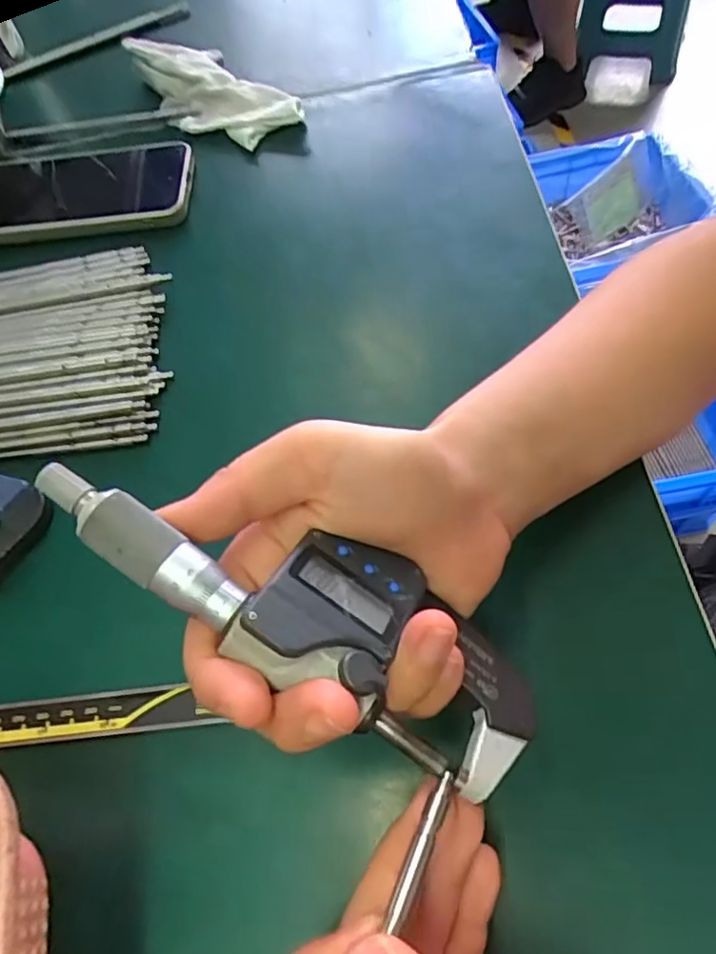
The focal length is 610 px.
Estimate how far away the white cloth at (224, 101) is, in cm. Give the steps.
Edges: (124, 38), (280, 128)
Real size ≈ 12.8 cm
Size in the image = √((280 − 124)² + (128 − 38)²) = 180 px
Depth = focal length × real size / size in the image = 610 × 12.8 / 180 = 43.4 cm
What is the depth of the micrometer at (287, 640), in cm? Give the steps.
Edges: (49, 463), (530, 740)
Real size ≈ 16.0 cm
Size in the image = √((530 − 49)² + (740 − 463)²) = 555 px
Depth = focal length × real size / size in the image = 610 × 16.0 / 555 = 17.6 cm
